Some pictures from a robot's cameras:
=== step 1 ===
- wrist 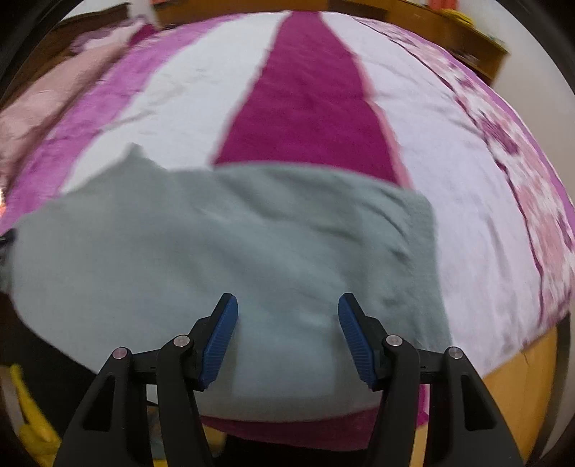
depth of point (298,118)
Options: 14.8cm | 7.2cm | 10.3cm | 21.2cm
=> 21.2cm
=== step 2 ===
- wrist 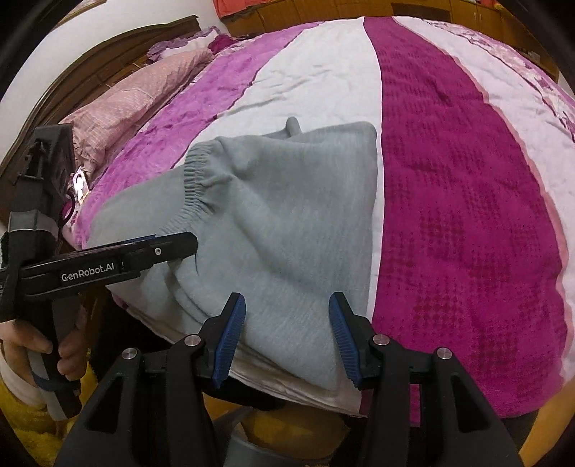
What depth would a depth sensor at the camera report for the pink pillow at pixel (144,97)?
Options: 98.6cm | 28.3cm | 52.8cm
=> 52.8cm
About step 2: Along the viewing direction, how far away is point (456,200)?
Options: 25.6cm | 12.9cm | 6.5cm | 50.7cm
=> 12.9cm
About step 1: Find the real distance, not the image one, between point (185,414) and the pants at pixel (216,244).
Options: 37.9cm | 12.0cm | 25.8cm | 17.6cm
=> 12.0cm
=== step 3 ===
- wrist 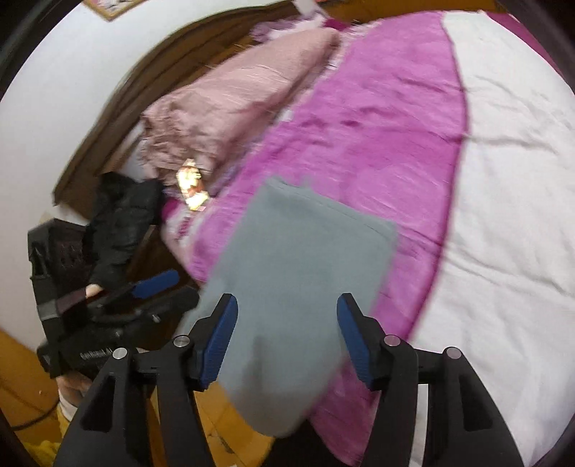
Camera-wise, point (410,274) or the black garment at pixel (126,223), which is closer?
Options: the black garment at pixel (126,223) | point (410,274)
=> point (410,274)
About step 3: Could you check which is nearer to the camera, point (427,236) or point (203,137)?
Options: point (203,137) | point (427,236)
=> point (427,236)
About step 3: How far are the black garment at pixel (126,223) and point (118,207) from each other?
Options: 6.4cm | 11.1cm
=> 11.1cm
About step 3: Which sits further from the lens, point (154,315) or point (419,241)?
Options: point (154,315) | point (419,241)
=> point (419,241)
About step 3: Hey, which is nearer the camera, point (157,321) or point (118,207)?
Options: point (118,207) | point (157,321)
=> point (157,321)
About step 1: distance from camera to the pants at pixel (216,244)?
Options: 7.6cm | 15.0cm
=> 15.0cm
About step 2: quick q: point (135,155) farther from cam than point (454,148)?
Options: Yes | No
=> Yes
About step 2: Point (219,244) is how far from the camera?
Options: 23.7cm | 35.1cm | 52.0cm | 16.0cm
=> 16.0cm
